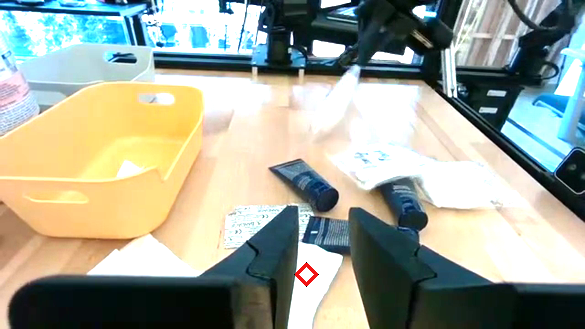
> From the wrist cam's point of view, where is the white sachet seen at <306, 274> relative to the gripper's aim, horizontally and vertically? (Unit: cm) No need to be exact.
Left by 0 cm and down by 11 cm.
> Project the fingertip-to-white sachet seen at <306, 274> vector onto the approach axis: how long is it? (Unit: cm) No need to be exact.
Roughly 10 cm.
